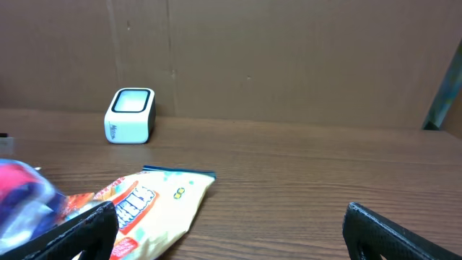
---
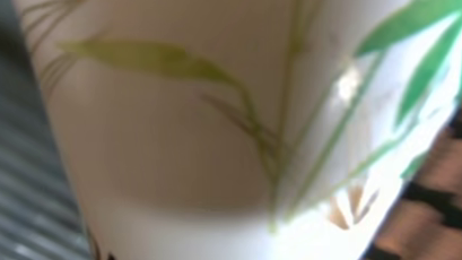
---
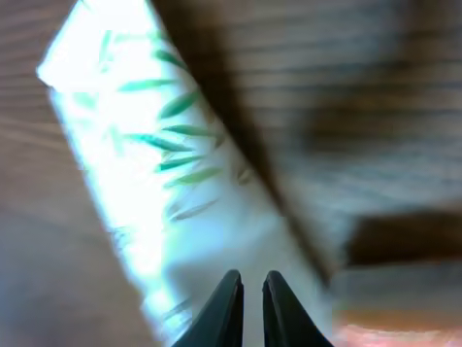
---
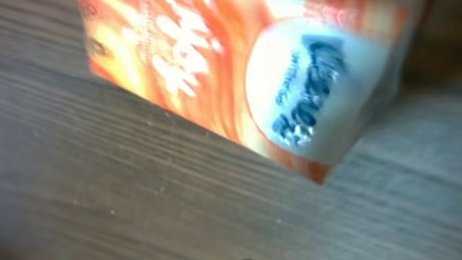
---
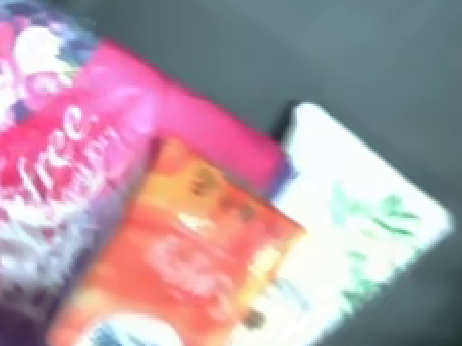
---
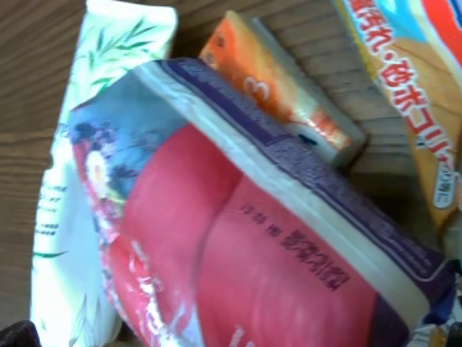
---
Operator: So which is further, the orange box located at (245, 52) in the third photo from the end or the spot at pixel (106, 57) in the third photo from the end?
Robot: Of the pair the orange box located at (245, 52) in the third photo from the end and the spot at pixel (106, 57) in the third photo from the end, the one farther out is the spot at pixel (106, 57) in the third photo from the end.
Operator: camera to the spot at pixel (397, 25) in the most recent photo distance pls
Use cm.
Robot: The distance between the camera and the spot at pixel (397, 25) in the most recent photo comes out to 12.7 centimetres.
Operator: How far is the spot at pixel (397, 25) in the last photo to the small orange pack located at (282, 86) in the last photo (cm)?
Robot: A string stretched from the spot at pixel (397, 25) in the last photo to the small orange pack located at (282, 86) in the last photo would measure 4.7 centimetres.
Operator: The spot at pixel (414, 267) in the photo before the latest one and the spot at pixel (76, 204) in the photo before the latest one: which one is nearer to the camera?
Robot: Weighing the spot at pixel (414, 267) in the photo before the latest one against the spot at pixel (76, 204) in the photo before the latest one for camera distance, the nearer is the spot at pixel (76, 204) in the photo before the latest one.
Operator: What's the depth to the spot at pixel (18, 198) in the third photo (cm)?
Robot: The depth at the spot at pixel (18, 198) in the third photo is 21.0 centimetres.
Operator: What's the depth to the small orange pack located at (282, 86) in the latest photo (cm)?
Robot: The range from the camera to the small orange pack located at (282, 86) in the latest photo is 16.0 centimetres.
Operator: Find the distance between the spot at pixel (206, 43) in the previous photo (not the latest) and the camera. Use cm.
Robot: Measured from the camera, the spot at pixel (206, 43) in the previous photo (not the latest) is 28.8 centimetres away.
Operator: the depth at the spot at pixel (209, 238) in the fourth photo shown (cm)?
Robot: The range from the camera to the spot at pixel (209, 238) in the fourth photo shown is 17.4 centimetres.
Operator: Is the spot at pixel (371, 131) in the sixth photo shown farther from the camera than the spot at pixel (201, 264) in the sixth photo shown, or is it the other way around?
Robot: Of the spot at pixel (371, 131) in the sixth photo shown and the spot at pixel (201, 264) in the sixth photo shown, the one farther from the camera is the spot at pixel (371, 131) in the sixth photo shown.
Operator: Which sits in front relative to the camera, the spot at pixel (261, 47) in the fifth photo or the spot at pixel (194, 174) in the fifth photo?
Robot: Depth-wise, of the spot at pixel (261, 47) in the fifth photo and the spot at pixel (194, 174) in the fifth photo, the nearer is the spot at pixel (194, 174) in the fifth photo.
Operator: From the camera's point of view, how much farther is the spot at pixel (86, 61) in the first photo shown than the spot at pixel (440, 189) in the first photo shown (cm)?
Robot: Measured from the camera, the spot at pixel (86, 61) in the first photo shown sits behind the spot at pixel (440, 189) in the first photo shown by 19.8 centimetres.
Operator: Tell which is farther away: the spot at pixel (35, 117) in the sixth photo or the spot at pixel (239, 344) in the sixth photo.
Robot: Looking at the spot at pixel (35, 117) in the sixth photo and the spot at pixel (239, 344) in the sixth photo, the one further back is the spot at pixel (35, 117) in the sixth photo.
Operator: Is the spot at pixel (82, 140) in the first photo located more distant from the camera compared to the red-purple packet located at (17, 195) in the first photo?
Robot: Yes
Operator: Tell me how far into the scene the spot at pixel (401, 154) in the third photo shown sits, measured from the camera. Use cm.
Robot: The spot at pixel (401, 154) in the third photo shown sits 9.3 centimetres from the camera.
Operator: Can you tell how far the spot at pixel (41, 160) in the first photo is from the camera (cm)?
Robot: The distance between the lens and the spot at pixel (41, 160) in the first photo is 44.0 centimetres.
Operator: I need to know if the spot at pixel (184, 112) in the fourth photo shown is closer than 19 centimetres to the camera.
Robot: Yes
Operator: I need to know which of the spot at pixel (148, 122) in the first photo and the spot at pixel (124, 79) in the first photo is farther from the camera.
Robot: Comparing the spot at pixel (124, 79) in the first photo and the spot at pixel (148, 122) in the first photo, the more distant object is the spot at pixel (124, 79) in the first photo.
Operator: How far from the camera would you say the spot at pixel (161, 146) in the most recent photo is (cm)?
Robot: Measured from the camera, the spot at pixel (161, 146) in the most recent photo is 11.9 centimetres away.
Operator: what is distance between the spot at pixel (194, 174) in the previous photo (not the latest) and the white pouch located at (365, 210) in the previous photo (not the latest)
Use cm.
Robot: As the crow flies, the spot at pixel (194, 174) in the previous photo (not the latest) to the white pouch located at (365, 210) in the previous photo (not the latest) is 9.1 centimetres.
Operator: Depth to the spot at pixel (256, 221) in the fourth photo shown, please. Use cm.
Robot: The distance between the lens and the spot at pixel (256, 221) in the fourth photo shown is 14.8 centimetres.
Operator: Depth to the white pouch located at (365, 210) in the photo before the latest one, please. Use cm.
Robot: The white pouch located at (365, 210) in the photo before the latest one lies at roughly 26.4 centimetres from the camera.
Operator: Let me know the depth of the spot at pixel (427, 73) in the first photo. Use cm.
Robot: The depth at the spot at pixel (427, 73) in the first photo is 56.9 centimetres.
